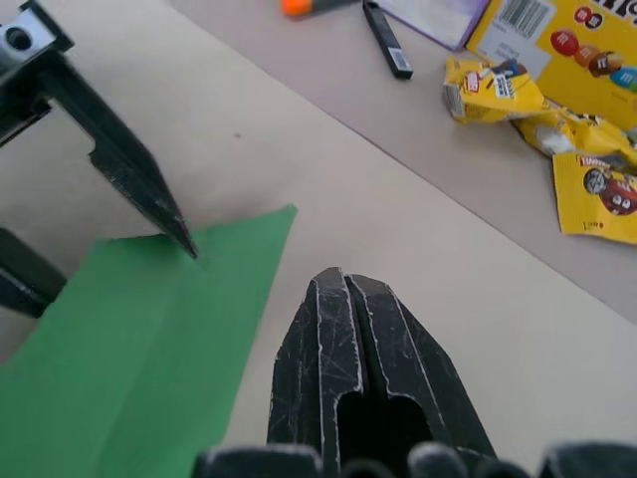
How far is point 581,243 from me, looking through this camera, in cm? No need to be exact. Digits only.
24
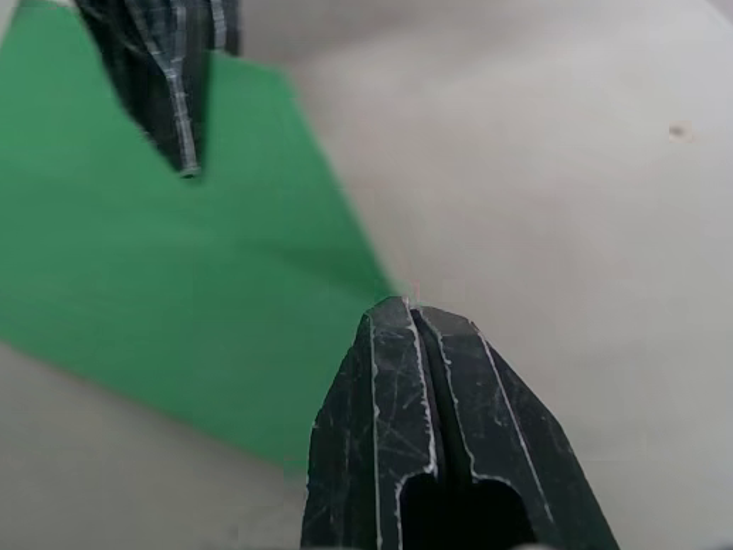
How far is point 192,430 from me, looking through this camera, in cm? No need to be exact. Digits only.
10
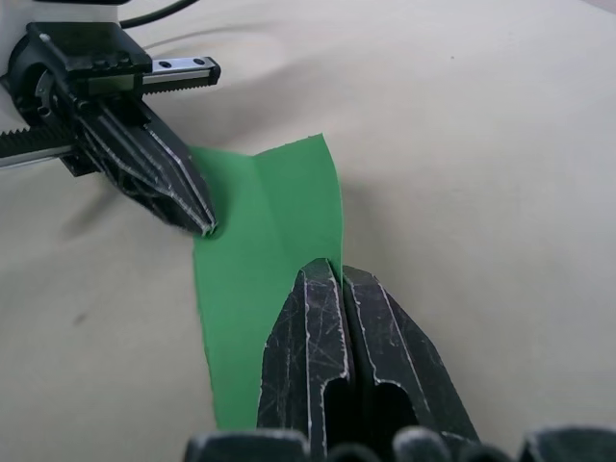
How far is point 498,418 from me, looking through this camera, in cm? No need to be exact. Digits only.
9
